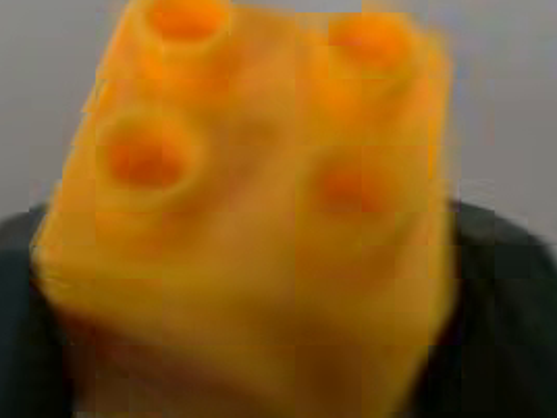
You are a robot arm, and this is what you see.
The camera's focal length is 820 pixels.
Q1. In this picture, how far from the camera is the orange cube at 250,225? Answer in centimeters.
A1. Approximately 6.9 centimeters.

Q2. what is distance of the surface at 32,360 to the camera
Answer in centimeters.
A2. Looks like 6.2 centimeters.

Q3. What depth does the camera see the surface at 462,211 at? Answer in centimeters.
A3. It's 8.7 centimeters away.

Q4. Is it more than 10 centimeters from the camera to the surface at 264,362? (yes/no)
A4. No

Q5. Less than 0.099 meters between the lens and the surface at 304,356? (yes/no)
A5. Yes

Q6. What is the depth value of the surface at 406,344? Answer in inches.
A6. I'd estimate 2.8 inches.

